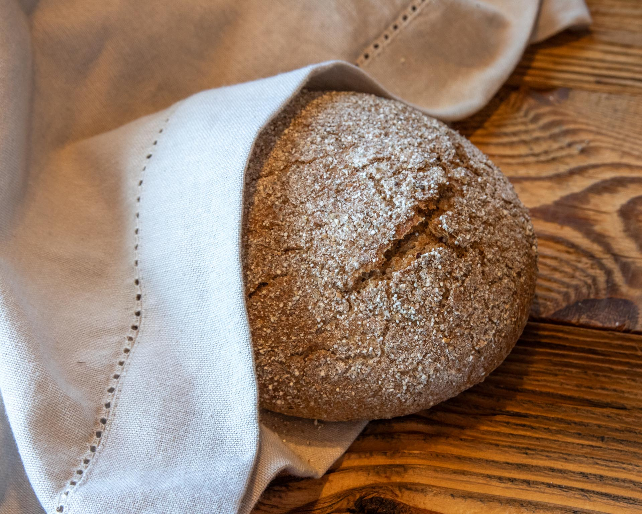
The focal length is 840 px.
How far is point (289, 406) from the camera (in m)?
0.463
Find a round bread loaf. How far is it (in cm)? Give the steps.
Pixel: (379, 261)
Edge pixels: (355, 94), (397, 415)
Apparent span = sqrt((397 - 355)**2 + (415 - 94)**2) = 324 px
Physical span ~ 17.5 cm
Distance = focal length * physical span / apparent span = 840 * 17.5 / 324 = 45.4 cm
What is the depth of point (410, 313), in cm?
44.1
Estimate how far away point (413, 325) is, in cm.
44.3
